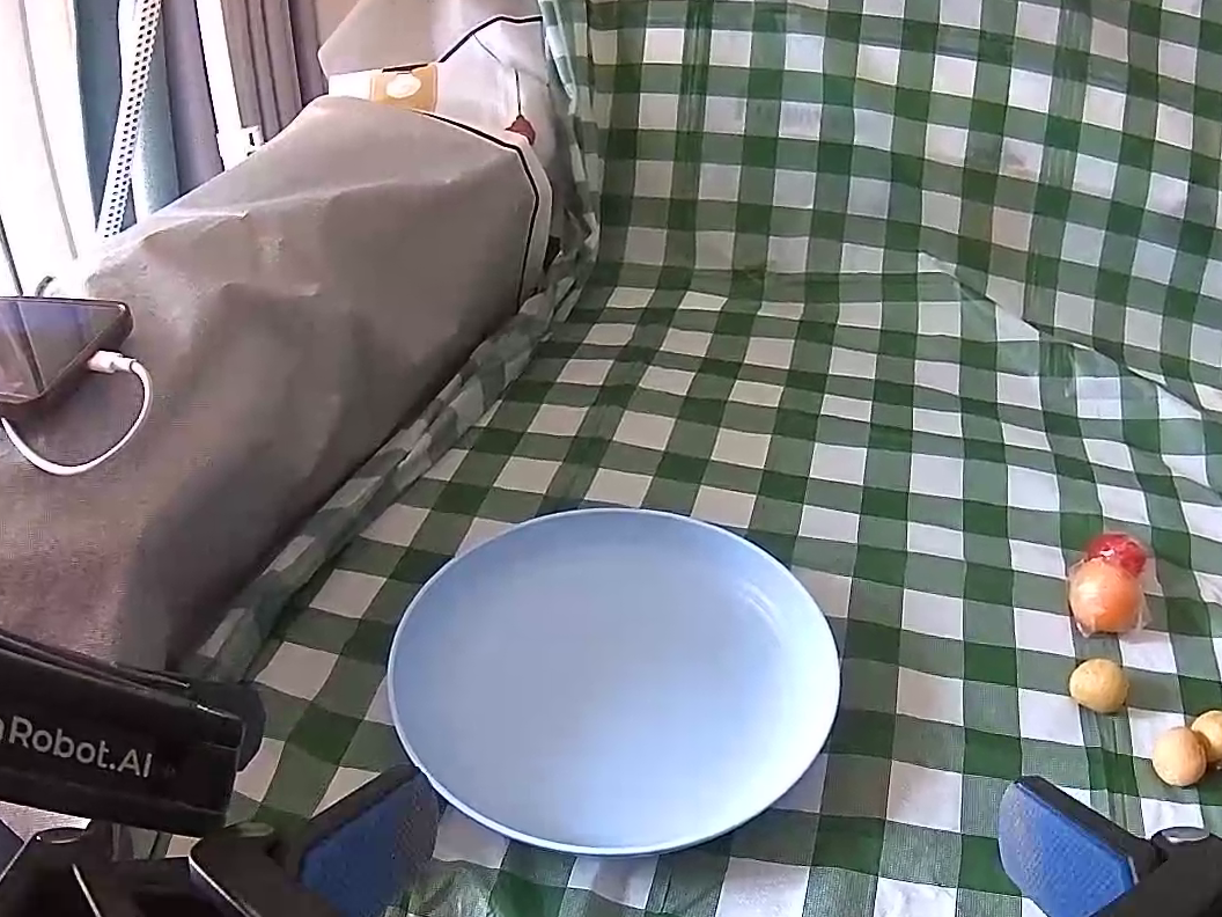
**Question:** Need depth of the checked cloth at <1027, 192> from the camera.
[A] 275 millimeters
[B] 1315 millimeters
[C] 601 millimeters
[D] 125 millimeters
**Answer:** [C]

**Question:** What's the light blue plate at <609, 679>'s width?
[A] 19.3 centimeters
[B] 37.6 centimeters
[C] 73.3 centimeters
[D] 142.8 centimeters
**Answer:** [A]

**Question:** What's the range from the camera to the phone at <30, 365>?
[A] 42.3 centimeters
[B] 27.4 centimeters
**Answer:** [B]

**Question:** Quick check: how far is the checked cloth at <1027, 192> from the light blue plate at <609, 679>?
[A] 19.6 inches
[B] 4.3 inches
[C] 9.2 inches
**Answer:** [A]

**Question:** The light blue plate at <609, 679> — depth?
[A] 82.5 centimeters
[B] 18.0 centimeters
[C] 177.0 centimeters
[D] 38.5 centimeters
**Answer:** [D]

